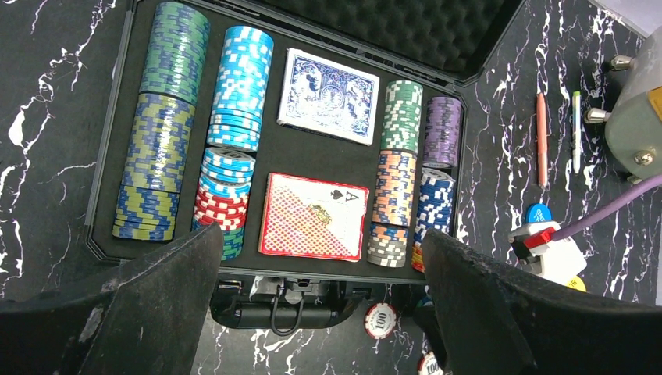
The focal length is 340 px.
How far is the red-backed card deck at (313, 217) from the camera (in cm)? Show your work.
Actual size ≈ 6.4 cm
Endpoints: (309, 257), (318, 181)
Apparent size = √((318 - 309)² + (257 - 181)²) = 77 px
Distance from the camera = focal length × actual size / apparent size = 340 × 6.4 / 77 = 28.3 cm
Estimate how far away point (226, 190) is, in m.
0.25
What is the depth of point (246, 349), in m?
0.32
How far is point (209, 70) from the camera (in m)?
0.26
